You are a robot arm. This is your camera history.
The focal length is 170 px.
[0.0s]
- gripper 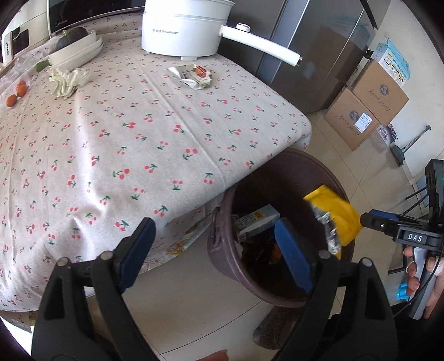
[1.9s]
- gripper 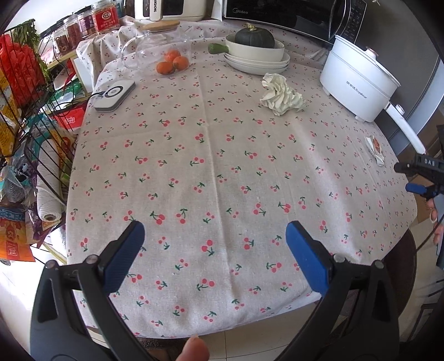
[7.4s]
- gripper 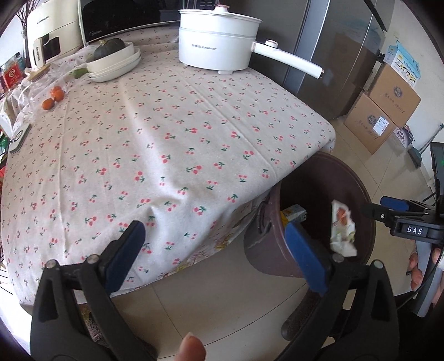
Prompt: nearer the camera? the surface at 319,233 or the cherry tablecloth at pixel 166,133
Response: cherry tablecloth at pixel 166,133

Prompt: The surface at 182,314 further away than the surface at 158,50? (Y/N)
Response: N

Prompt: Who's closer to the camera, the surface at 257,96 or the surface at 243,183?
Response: surface at 243,183

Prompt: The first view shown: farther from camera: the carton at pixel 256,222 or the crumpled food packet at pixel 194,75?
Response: carton

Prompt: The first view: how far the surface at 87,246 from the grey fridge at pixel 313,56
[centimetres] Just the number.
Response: 73.8

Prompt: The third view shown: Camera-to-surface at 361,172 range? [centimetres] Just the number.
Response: 69.2

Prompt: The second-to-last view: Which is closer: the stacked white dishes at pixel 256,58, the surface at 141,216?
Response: surface at 141,216

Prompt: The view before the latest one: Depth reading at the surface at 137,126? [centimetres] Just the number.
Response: 24.7

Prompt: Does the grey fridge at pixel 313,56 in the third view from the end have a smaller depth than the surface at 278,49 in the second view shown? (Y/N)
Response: N

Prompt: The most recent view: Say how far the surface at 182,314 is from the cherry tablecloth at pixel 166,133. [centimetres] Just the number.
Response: 45.5

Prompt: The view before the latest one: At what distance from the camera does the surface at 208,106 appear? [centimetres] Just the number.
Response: 28.0

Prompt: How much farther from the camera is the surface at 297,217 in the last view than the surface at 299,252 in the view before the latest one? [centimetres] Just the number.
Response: 32.7

